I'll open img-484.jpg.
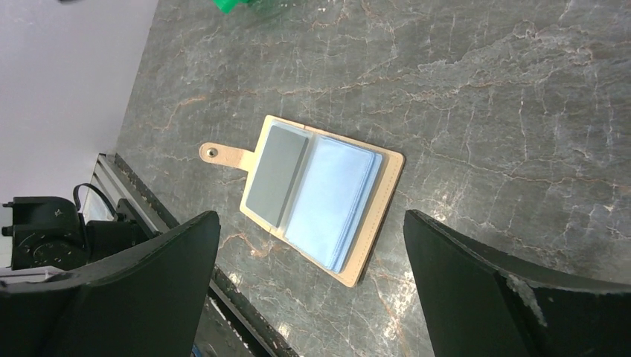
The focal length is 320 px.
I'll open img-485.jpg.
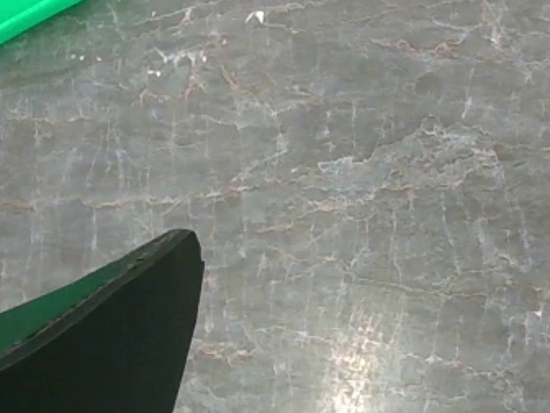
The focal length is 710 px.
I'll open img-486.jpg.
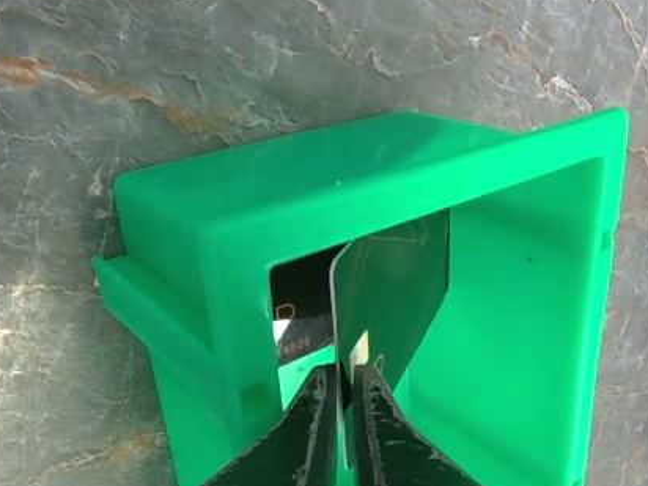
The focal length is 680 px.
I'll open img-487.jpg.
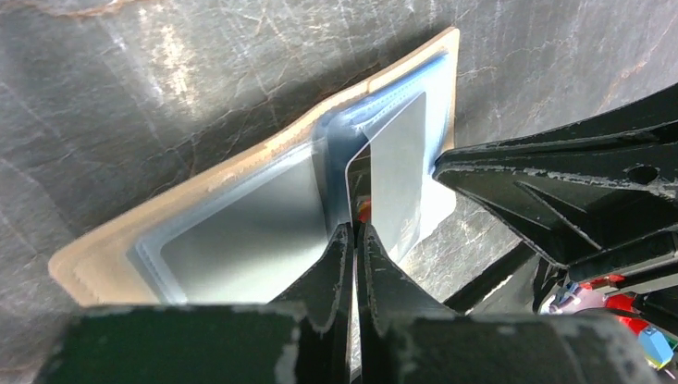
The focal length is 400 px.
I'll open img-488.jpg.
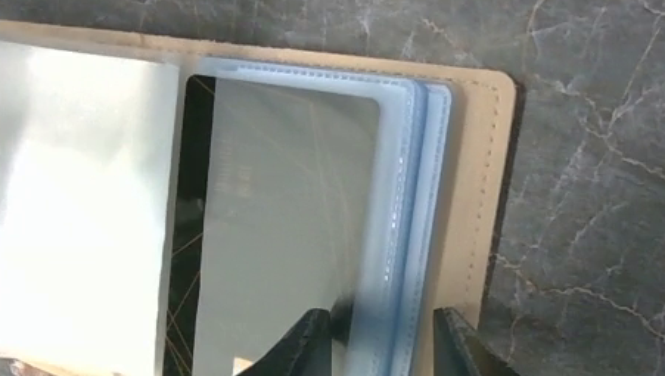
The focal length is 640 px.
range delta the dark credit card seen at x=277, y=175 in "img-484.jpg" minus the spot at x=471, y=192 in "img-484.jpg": 0.104 m
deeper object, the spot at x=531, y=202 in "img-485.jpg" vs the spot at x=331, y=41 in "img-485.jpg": The spot at x=331, y=41 in "img-485.jpg"
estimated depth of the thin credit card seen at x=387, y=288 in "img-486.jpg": 0.186 m
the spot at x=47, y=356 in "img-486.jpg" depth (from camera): 0.182 m
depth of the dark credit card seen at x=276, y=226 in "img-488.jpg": 0.159 m
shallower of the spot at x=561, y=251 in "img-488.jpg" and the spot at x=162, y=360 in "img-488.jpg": The spot at x=561, y=251 in "img-488.jpg"
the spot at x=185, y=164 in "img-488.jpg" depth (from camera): 0.169 m
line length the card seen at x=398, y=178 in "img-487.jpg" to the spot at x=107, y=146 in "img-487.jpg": 0.105 m
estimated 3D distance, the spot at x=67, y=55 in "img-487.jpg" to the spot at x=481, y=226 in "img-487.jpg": 0.238 m
